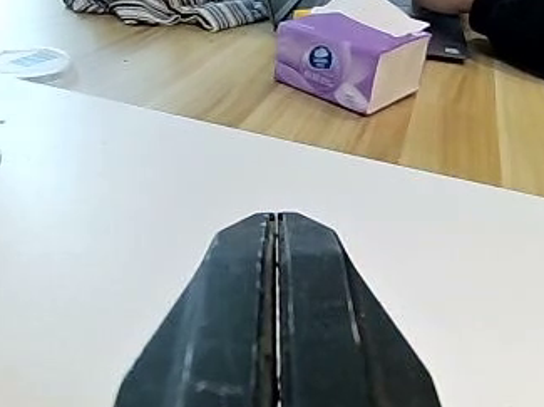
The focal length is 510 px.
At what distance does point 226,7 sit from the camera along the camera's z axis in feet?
2.255

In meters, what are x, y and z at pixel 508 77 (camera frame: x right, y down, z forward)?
(0.286, -0.152, 0.620)

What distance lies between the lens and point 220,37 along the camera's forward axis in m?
0.651

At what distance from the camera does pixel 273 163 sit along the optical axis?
1.219 ft

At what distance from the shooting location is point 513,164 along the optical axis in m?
0.431

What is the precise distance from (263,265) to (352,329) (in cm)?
1.7

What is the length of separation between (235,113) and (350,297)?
0.416 m

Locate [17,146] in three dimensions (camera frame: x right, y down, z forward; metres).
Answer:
(-0.179, -0.040, 0.358)

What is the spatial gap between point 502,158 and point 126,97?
0.341 m

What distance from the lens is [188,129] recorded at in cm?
40.0

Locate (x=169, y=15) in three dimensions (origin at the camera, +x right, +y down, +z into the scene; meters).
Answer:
(-0.135, -0.249, 0.676)

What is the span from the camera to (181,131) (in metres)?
0.397

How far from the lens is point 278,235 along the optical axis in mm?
85

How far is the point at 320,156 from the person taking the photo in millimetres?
382

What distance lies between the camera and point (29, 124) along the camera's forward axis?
0.385 meters

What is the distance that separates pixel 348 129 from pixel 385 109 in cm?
6.7
